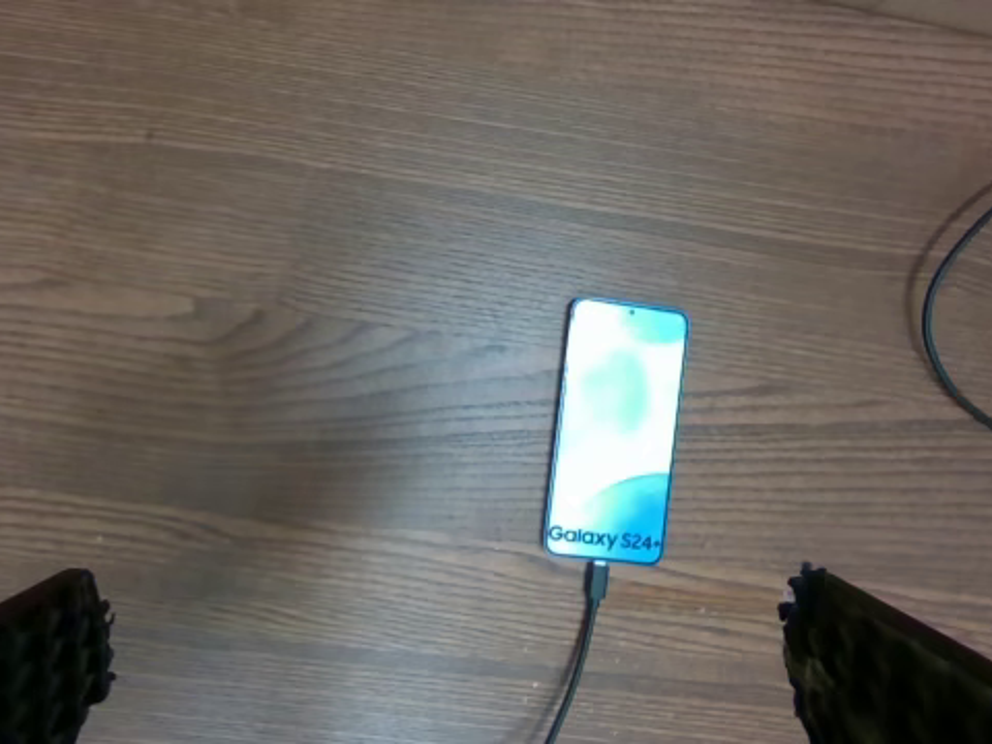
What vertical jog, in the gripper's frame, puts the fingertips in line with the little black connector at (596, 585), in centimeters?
22.5 cm down.
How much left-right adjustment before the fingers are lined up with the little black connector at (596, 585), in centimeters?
10.2 cm to the right.
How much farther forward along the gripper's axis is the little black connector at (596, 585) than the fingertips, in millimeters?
241 mm.
